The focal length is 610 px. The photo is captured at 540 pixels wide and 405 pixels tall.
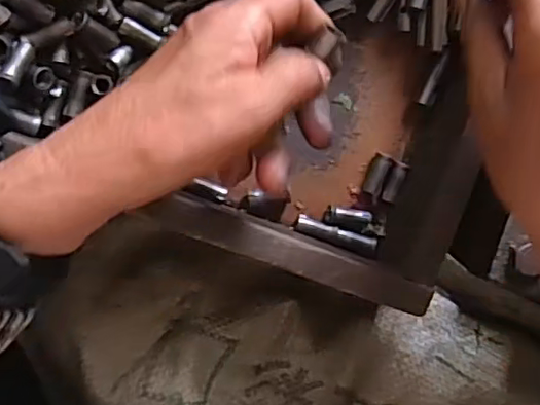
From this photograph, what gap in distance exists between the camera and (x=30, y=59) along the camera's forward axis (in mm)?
296

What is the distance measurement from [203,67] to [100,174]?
5.4cm

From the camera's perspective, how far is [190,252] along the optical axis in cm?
35.4

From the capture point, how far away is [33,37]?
29.7cm

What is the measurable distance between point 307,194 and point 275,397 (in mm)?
121

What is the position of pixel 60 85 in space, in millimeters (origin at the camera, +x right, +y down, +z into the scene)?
(-105, -60, 310)

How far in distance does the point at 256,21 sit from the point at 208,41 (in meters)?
0.03

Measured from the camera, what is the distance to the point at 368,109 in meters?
0.36

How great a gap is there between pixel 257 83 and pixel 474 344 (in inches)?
8.99

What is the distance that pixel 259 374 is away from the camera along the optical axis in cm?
37.0

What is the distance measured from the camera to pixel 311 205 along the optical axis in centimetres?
35.9

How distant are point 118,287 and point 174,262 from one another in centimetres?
3.3

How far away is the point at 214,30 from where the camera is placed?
23.4 centimetres

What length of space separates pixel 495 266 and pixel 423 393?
0.276 ft

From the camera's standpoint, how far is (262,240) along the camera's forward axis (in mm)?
299

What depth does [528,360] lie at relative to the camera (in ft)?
1.23

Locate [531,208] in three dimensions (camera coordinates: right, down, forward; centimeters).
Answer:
(11.2, 0.2, 25.5)

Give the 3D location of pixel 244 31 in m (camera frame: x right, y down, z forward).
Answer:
(-0.010, -0.069, 0.240)
